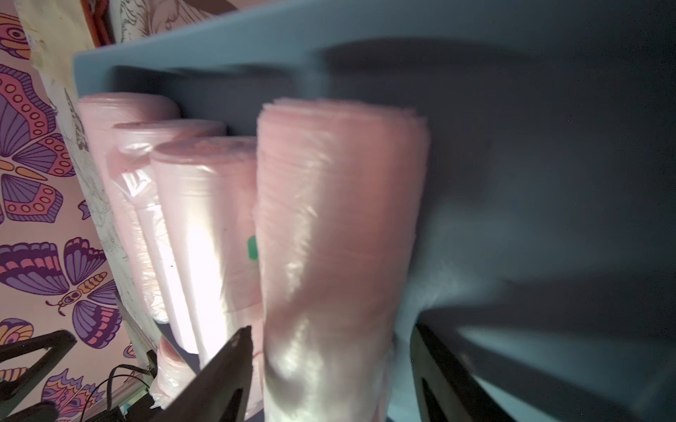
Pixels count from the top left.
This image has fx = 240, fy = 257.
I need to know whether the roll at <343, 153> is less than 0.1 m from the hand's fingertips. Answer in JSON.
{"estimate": true}
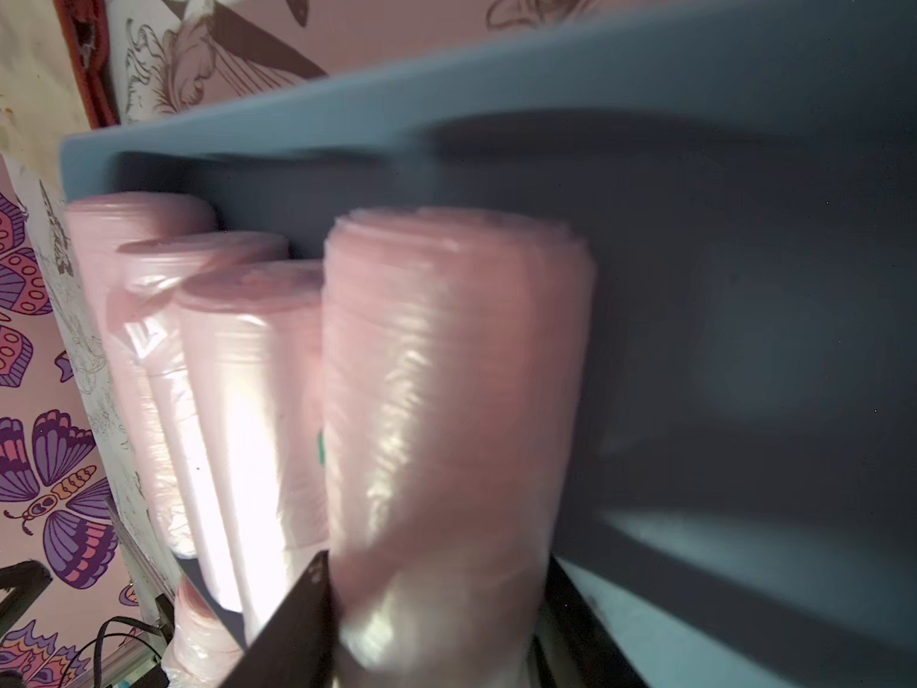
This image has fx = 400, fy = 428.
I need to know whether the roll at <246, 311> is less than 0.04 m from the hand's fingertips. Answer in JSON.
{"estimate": false}
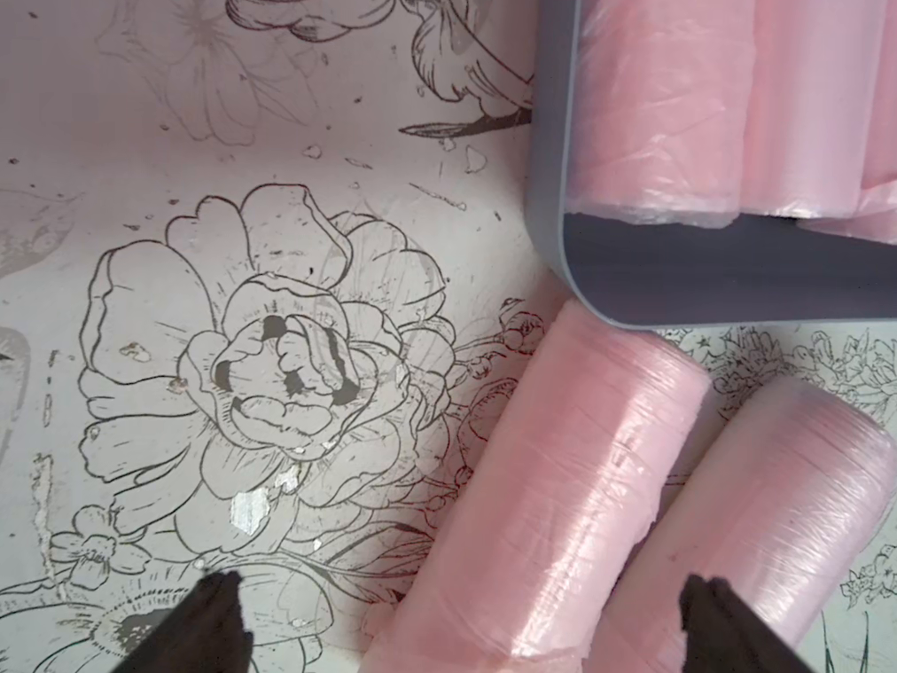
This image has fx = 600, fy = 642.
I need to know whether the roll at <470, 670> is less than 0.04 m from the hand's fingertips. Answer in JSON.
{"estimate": false}
